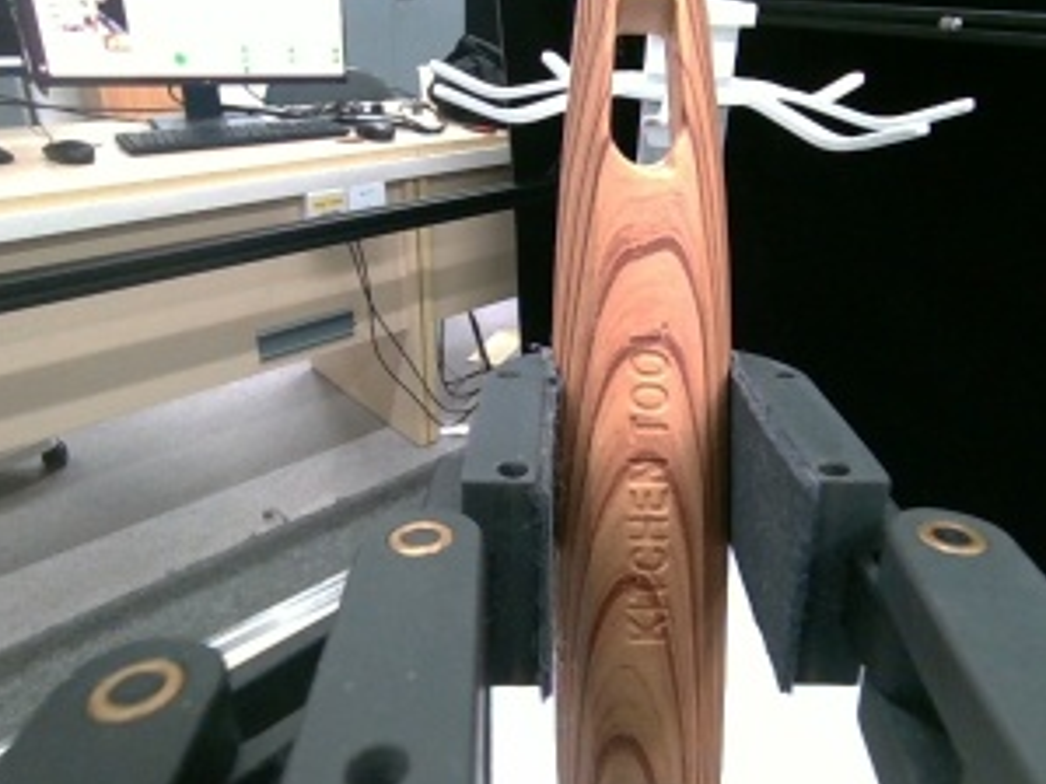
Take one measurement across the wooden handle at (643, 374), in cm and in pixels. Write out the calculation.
Real size ≈ 2.1 cm
Opposite edges: (561, 374), (725, 374)
Apparent size = 725 - 561 = 164 px
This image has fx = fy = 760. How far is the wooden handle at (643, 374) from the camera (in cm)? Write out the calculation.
Depth = focal length · real size / apparent size = 760 · 2.1 / 164 = 9.7 cm
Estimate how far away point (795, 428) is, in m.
0.09
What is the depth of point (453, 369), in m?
2.06
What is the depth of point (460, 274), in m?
1.81
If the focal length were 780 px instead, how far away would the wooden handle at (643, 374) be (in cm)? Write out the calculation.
Depth = focal length · real size / apparent size = 780 · 2.1 / 164 = 10.0 cm
